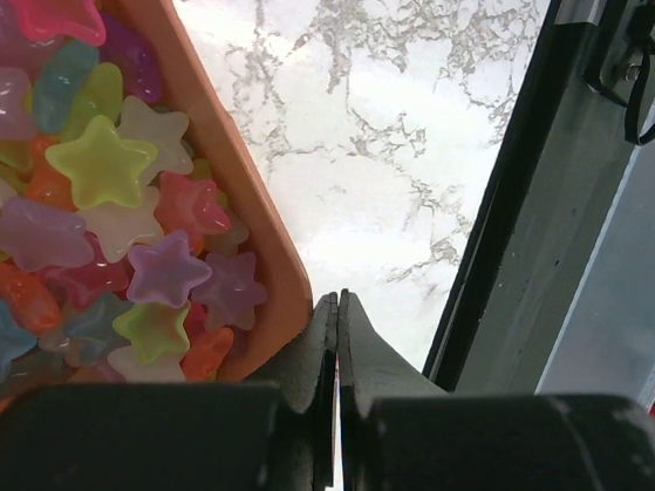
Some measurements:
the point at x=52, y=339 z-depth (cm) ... 11.2
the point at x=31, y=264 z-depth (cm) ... 10.5
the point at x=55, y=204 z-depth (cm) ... 10.4
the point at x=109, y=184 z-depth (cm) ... 10.8
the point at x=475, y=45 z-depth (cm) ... 19.6
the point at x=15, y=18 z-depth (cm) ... 9.1
